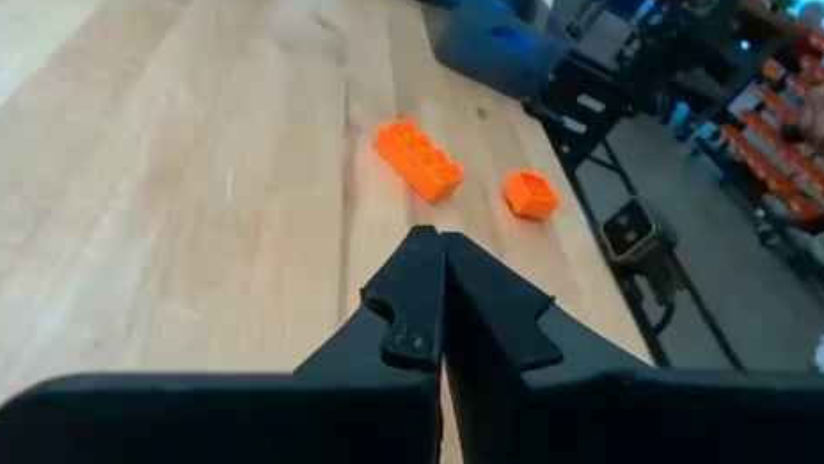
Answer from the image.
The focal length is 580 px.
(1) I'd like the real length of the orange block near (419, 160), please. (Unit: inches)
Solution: About 2.8 inches.
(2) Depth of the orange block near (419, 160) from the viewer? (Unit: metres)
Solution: About 0.416 metres.
